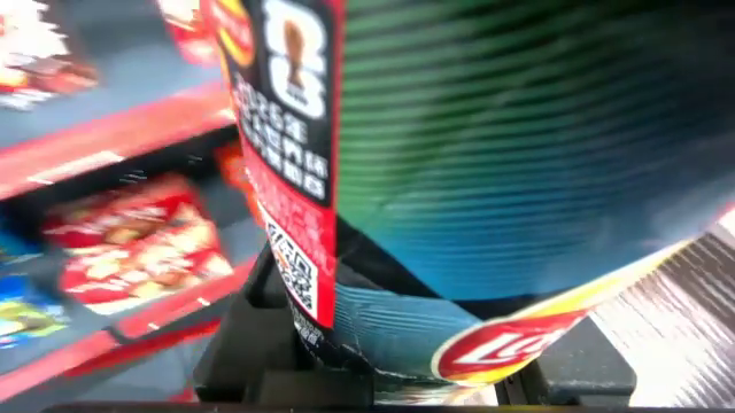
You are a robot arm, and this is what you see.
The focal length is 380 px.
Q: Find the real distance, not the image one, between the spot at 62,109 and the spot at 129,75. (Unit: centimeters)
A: around 8 centimetres
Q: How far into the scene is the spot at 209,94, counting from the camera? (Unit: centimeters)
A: around 43 centimetres
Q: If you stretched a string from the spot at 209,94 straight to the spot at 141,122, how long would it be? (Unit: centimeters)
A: around 8 centimetres
